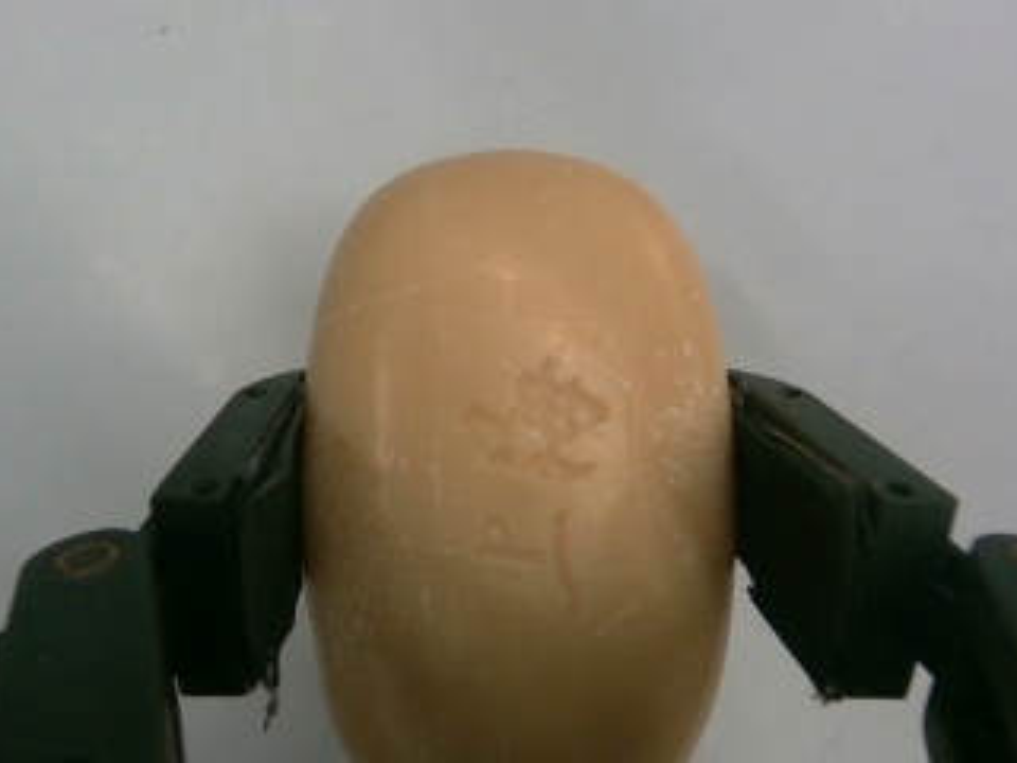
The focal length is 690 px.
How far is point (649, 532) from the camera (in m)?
0.077
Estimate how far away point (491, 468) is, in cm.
7.5
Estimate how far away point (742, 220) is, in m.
0.162
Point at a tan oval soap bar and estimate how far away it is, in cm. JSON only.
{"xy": [519, 484], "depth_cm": 7.5}
